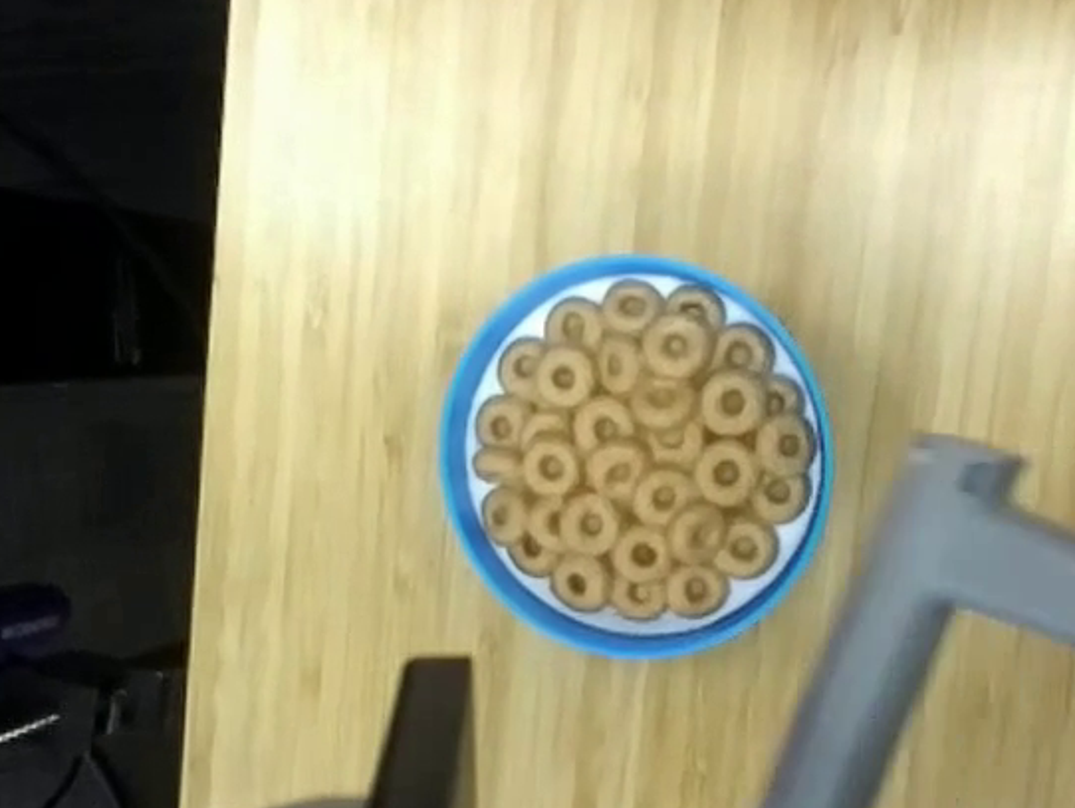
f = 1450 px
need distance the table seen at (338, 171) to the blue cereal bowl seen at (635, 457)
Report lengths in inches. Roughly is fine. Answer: 5 inches
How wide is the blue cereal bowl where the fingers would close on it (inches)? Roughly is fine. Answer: 4 inches
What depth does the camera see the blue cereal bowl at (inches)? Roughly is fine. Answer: 14 inches
